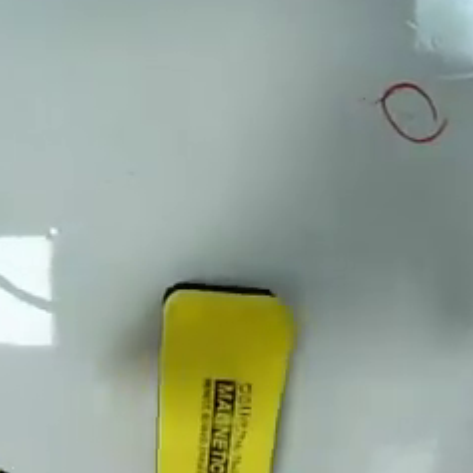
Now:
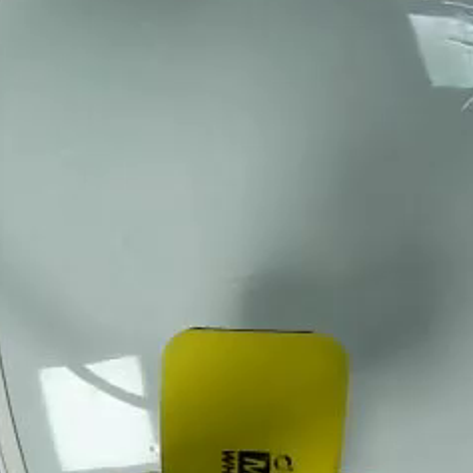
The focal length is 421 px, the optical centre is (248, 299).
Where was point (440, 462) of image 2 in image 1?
[102, 316]
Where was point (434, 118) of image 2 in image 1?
out of view
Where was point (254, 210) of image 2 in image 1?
out of view
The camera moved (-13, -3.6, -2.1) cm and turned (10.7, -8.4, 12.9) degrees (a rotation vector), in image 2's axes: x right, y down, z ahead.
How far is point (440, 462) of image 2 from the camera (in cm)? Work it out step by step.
Match in image 1: (102, 316)
Lens distortion: too large to triangulate
Depth ≈ 19.3 cm
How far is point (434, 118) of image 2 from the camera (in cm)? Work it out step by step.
Match in image 1: out of view, so can't triangulate
Depth ≈ 19.3 cm
